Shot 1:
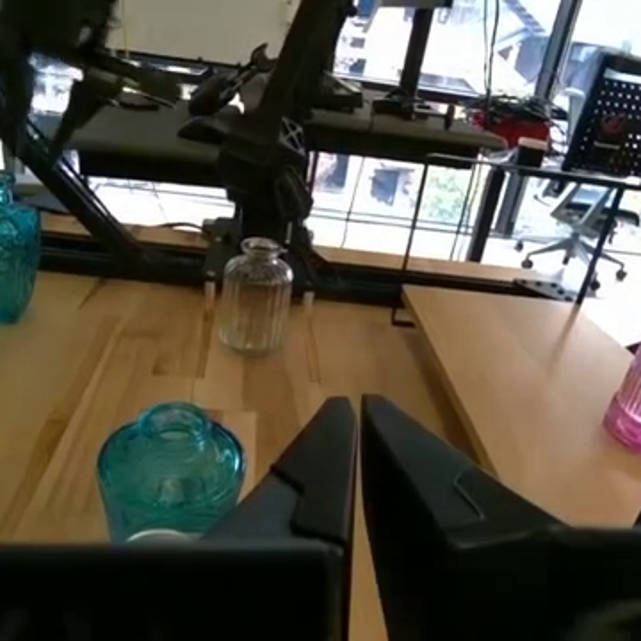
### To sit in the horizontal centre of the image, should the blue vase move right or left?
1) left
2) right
2)

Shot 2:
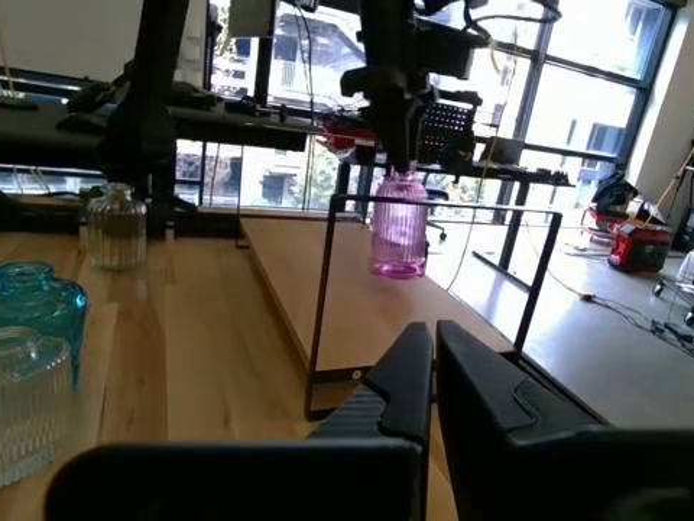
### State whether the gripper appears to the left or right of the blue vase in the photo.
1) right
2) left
1)

